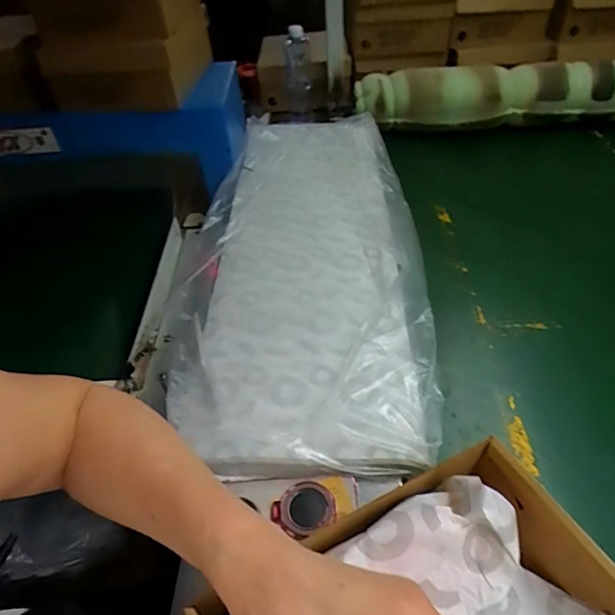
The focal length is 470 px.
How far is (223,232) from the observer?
863 mm

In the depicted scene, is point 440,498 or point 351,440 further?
point 351,440

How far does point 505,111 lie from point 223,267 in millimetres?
860

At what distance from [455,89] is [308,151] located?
0.401 m

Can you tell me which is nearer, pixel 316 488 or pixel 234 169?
pixel 316 488

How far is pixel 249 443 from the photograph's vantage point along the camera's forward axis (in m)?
0.535

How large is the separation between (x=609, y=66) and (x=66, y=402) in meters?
1.403

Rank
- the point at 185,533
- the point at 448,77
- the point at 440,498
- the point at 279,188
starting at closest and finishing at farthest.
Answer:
the point at 185,533
the point at 440,498
the point at 279,188
the point at 448,77

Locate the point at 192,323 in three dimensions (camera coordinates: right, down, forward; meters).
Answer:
(-0.170, 0.024, 0.689)

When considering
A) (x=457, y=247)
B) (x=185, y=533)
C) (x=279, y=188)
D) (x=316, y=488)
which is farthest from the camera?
(x=279, y=188)

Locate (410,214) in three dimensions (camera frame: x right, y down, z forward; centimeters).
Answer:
(20.1, -18.4, 91.5)

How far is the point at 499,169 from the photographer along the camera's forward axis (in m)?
1.118

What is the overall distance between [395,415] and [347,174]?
1.923 ft

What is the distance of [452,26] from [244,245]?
855 millimetres

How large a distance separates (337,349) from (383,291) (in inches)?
4.59

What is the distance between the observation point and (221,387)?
603mm

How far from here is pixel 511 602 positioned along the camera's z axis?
1.354 feet

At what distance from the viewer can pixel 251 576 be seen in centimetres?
19.4

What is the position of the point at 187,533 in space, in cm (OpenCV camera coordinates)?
(-5.9, 11.0, 22.7)

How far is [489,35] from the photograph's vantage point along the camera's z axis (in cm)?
126.7

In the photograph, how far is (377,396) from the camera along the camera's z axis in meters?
0.576

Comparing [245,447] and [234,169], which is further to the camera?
[234,169]

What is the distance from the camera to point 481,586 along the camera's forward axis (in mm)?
363
